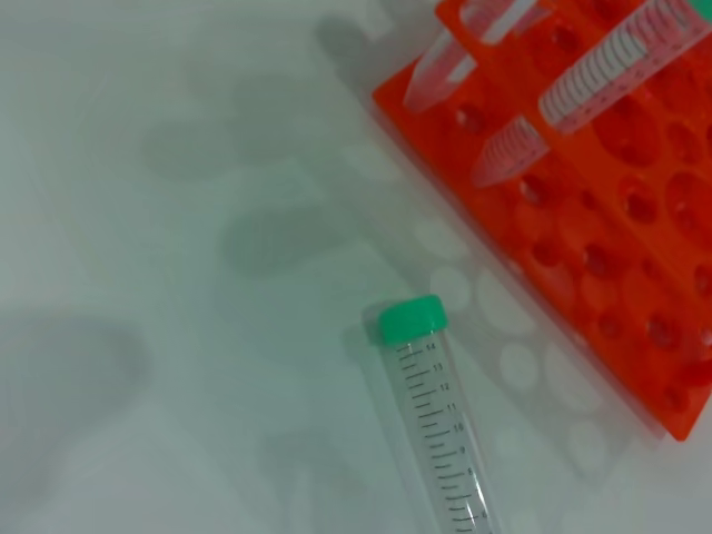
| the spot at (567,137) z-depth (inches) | 8.3 |
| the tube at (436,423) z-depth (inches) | 8.5 |
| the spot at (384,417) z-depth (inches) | 8.6 |
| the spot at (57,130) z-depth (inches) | 8.1 |
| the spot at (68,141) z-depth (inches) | 8.1 |
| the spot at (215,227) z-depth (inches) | 8.5 |
